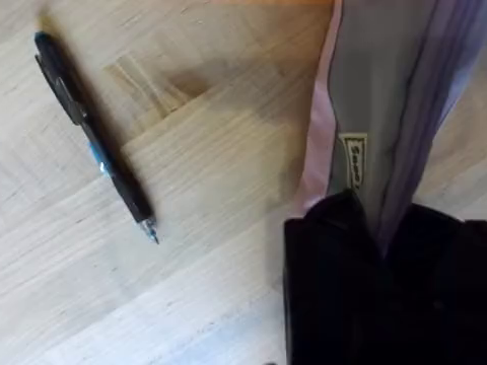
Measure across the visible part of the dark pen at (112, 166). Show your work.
Real span ≈ 14.6 cm
Edge pixels: (37, 34), (154, 241)
Span in pixels = √((154 − 37)² + (241 − 34)²) = 238 px
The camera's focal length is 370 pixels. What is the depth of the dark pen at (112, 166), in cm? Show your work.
Depth = focal length × real span ÷ span in pixels = 370 × 14.6 ÷ 238 = 22.7 cm
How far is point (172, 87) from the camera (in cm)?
23.9
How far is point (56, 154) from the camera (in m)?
0.244
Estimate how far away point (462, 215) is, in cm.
26.1
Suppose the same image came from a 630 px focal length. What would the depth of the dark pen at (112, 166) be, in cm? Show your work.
Depth = focal length × real span ÷ span in pixels = 630 × 14.6 ÷ 238 = 38.6 cm
